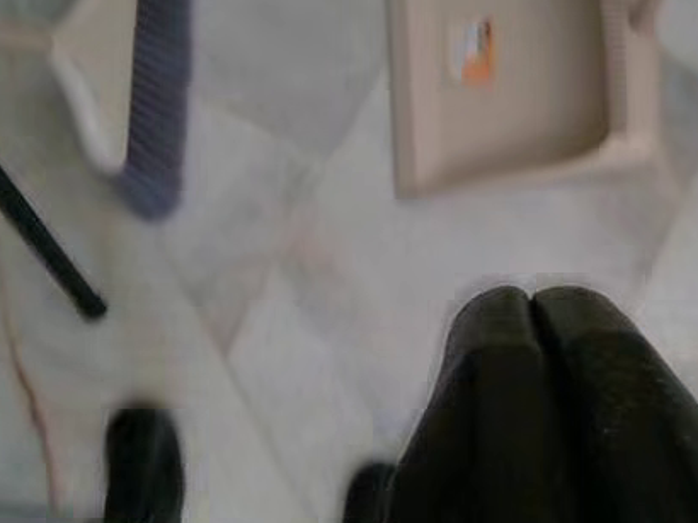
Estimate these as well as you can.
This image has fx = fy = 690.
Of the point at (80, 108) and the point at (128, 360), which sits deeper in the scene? The point at (128, 360).
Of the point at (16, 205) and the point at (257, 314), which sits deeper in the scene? The point at (257, 314).
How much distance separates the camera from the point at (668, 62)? 0.651 m.
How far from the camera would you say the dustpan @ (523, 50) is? 0.662 m.
